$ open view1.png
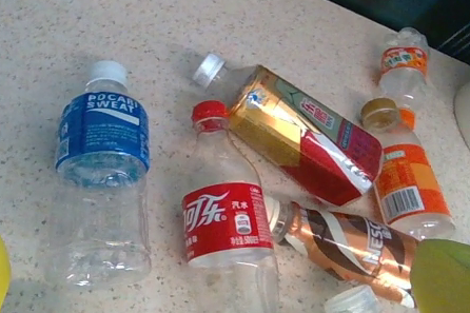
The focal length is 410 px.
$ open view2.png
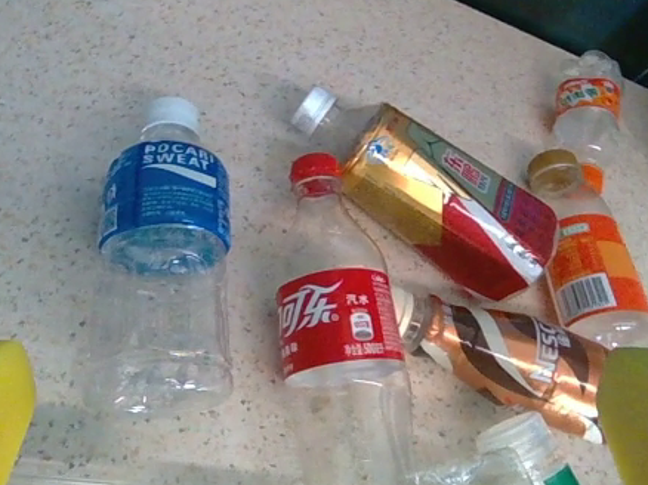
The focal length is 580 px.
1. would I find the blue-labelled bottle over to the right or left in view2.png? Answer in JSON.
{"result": "left"}
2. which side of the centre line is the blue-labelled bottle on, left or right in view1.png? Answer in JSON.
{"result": "left"}
